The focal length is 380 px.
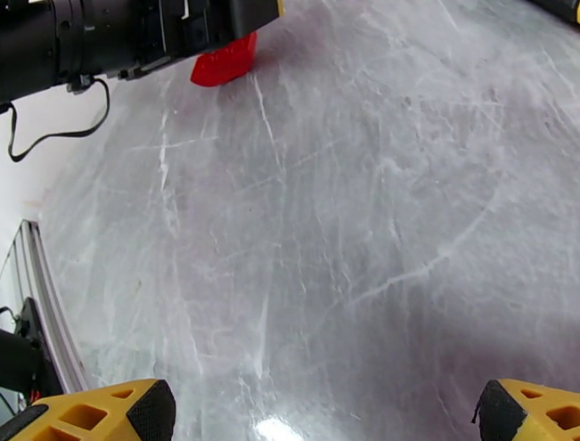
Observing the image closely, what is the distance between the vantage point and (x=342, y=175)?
20.3cm

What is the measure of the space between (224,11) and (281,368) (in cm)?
19.2

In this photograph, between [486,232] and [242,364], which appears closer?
[486,232]

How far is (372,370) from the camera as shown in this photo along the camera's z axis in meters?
0.152

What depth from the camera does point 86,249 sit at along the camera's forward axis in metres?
0.328

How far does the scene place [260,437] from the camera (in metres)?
0.165

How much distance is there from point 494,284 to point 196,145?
0.775ft

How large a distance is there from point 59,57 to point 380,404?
232mm

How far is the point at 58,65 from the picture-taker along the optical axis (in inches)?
6.22

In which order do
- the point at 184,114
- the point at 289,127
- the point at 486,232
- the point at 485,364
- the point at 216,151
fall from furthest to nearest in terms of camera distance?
1. the point at 184,114
2. the point at 216,151
3. the point at 289,127
4. the point at 486,232
5. the point at 485,364

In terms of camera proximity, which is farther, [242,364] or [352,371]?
[242,364]

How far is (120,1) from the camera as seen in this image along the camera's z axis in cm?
17.1

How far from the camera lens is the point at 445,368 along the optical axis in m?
0.136

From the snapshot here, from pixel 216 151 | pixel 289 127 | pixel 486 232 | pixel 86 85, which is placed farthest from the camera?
pixel 216 151

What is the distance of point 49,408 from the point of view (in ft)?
0.222

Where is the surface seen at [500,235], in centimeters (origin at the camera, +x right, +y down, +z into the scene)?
(9.1, 0.7, 14.6)

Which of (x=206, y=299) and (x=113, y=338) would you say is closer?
(x=206, y=299)

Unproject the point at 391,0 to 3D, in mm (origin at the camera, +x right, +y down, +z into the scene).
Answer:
(76, -173, 249)

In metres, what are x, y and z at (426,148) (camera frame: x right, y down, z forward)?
(0.070, -0.037, 0.183)

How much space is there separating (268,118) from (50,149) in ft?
1.465

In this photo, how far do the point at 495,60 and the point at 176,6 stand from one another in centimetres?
18.7

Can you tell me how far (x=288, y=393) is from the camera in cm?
16.8

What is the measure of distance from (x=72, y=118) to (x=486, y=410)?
2.007ft
